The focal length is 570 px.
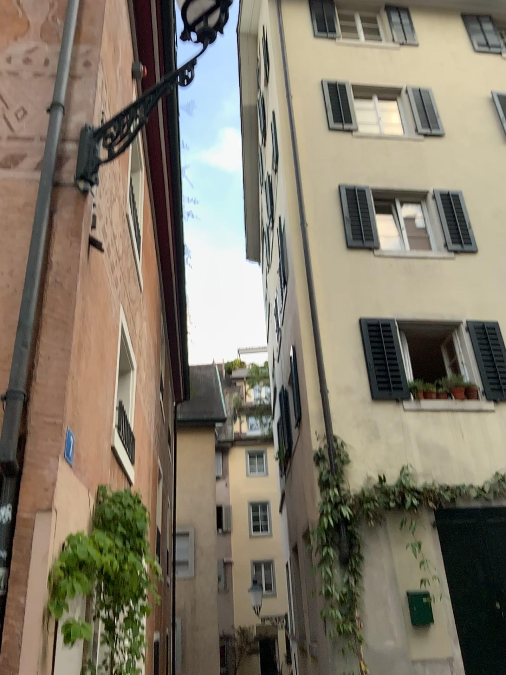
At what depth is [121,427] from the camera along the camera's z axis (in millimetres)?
4070

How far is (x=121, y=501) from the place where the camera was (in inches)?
150

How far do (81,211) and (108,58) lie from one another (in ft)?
4.33

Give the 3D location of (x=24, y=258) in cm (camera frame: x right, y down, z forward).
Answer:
(-126, -42, 309)

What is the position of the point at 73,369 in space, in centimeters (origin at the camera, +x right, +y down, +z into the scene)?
(-95, 18, 299)

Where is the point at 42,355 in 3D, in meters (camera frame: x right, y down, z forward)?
(-1.03, 0.10, 2.76)

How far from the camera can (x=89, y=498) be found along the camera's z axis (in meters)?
3.54

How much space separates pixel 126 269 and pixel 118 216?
16.0 inches

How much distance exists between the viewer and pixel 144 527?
3.99 m

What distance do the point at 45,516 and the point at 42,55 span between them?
302 cm

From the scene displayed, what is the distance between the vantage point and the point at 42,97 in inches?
144

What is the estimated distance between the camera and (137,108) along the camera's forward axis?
3.27m

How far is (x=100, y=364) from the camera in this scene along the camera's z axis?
3936 mm

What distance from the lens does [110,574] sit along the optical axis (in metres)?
3.26

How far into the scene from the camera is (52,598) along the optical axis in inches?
108
